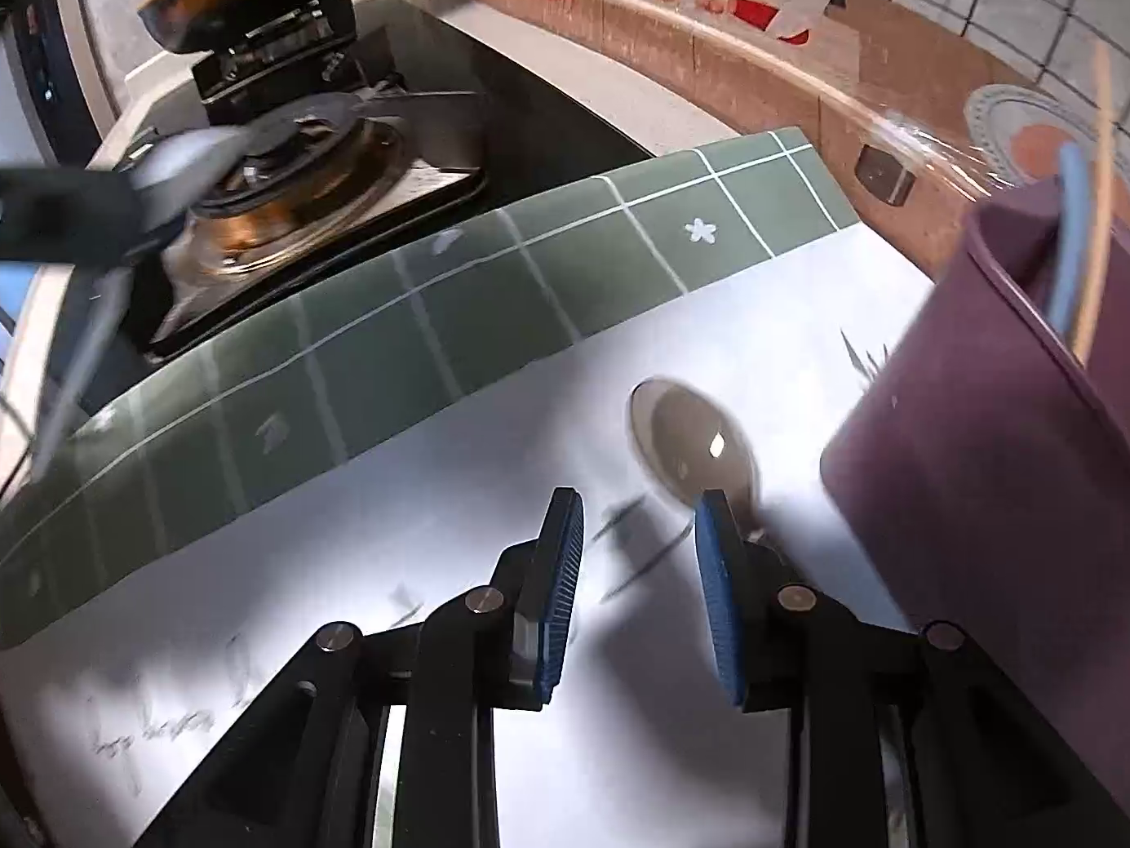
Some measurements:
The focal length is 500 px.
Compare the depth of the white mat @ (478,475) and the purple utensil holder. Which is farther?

the white mat

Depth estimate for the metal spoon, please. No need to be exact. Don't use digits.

one hundred sixty-five millimetres

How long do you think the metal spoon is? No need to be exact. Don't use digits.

fifty-six millimetres

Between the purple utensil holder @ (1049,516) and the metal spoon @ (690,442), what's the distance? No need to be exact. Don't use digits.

one hundred thirteen millimetres

